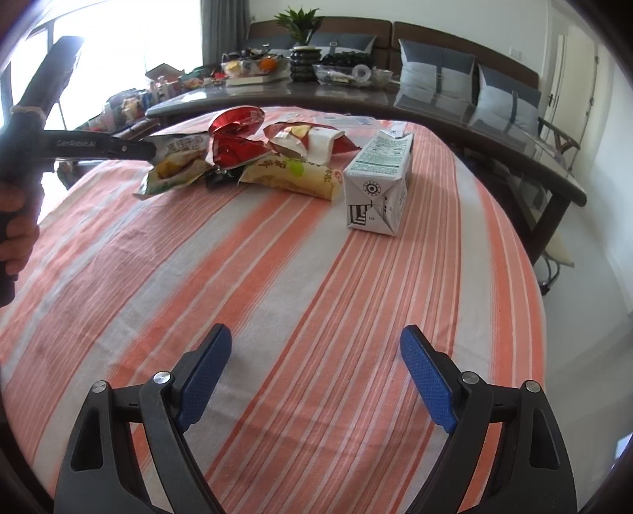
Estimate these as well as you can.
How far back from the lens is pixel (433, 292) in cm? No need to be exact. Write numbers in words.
fourteen centimetres
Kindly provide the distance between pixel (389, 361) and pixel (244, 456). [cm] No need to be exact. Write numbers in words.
eight centimetres
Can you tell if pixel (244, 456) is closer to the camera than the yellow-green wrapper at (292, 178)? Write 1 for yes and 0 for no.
1
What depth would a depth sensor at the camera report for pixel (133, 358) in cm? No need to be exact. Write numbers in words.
ten centimetres
